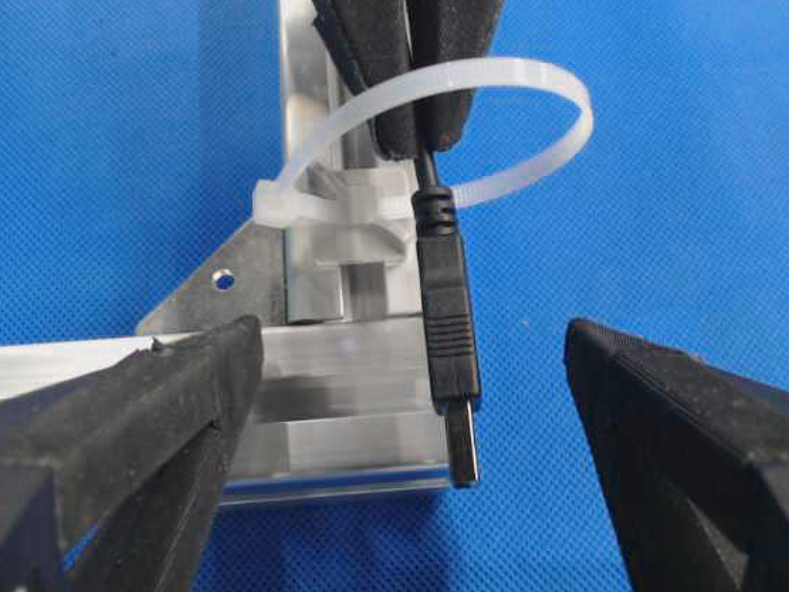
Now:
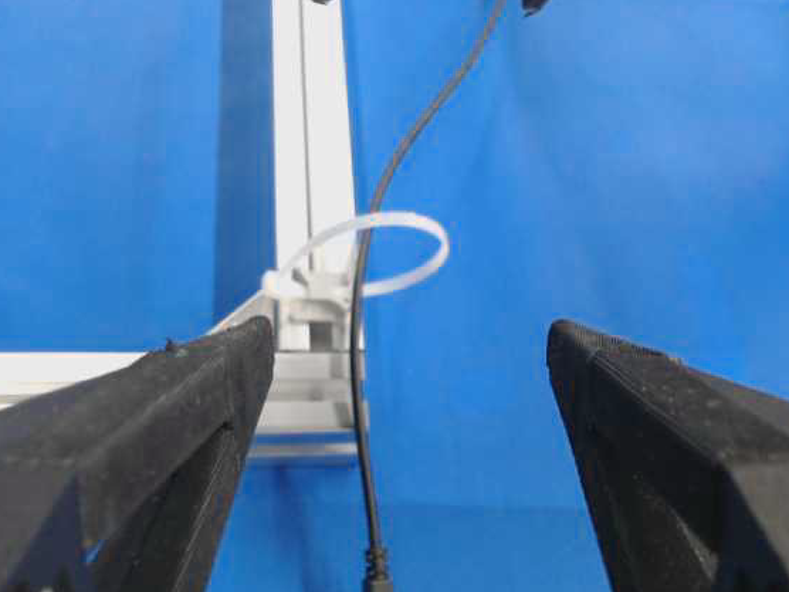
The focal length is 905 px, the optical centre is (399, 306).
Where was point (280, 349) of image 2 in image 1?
[290, 321]
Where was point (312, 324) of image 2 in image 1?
[350, 267]
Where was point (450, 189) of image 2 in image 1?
[573, 2]
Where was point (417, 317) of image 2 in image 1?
[531, 226]
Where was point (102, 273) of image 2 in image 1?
[20, 191]
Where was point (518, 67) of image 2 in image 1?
out of view
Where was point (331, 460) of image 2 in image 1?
[398, 494]
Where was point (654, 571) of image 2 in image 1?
on the gripper
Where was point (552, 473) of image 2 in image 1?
hidden
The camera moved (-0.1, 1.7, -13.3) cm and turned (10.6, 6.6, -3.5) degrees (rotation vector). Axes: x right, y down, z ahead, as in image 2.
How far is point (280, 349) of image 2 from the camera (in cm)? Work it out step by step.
Match in image 1: (290, 321)
Lens distortion: small
Without the rotation = (290, 321) rotated by (-10.6, -6.6, 3.5) degrees = (173, 483)
Parallax in y = 483 − 349 = 134 px
Pixels from centre = 483 − 306 = 177 px
Depth = (focal length × move down − pixels from centre × move ahead) ÷ parallax = (905 × 1.7 − 177 × (-13.3)) ÷ 134 = (1538.5 − (-2354.1)) ÷ 134 = 3892.6 ÷ 134 = 29.0 cm
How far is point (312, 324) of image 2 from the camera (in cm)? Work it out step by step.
Match in image 1: (350, 267)
Lens distortion: small
Without the rotation = (350, 267) rotated by (-10.6, -6.6, 3.5) degrees = (241, 430)
Parallax in y = 430 − 324 = 106 px
Pixels from centre = 430 − 306 = 124 px
Depth = (focal length × move down − pixels from centre × move ahead) ÷ parallax = (905 × 1.7 − 124 × (-13.3)) ÷ 106 = (1538.5 − (-1649.2)) ÷ 106 = 3187.7 ÷ 106 = 30.1 cm
